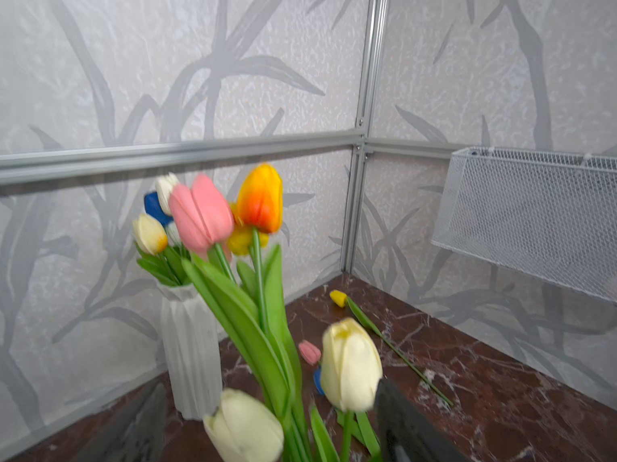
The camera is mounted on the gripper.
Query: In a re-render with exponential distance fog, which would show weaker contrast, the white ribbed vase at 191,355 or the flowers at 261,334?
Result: The white ribbed vase
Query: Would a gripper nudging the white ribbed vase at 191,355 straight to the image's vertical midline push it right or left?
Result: Right
